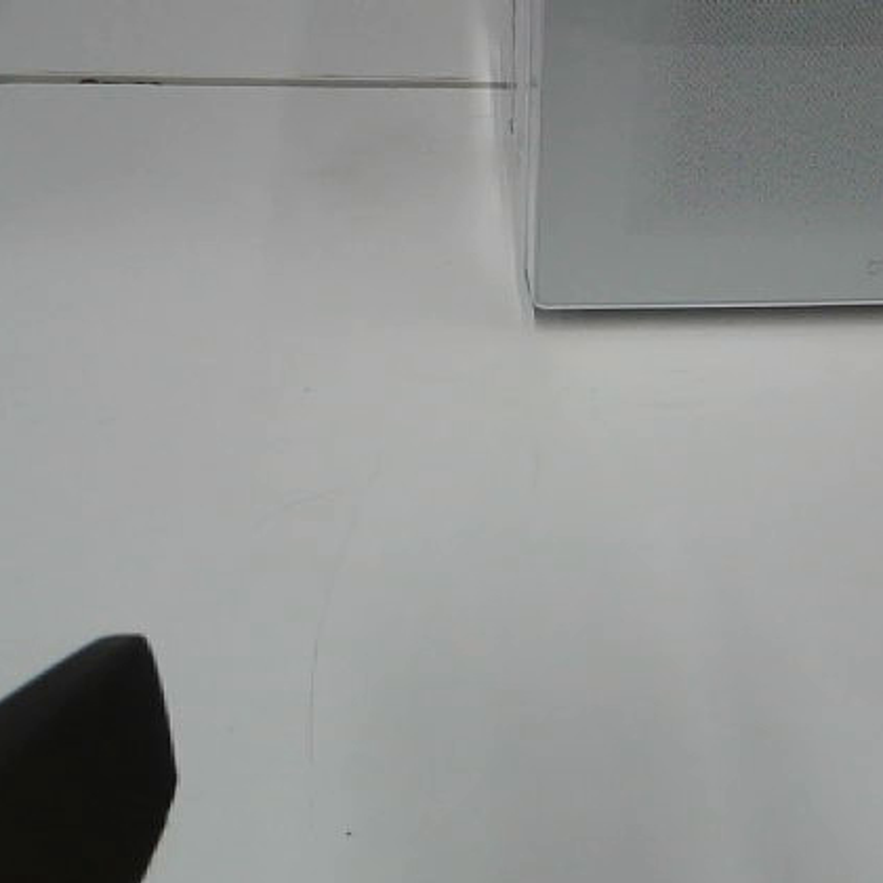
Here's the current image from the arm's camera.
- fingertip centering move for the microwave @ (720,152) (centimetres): right by 6.7 / up by 3.5
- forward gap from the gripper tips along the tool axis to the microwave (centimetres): 38.2
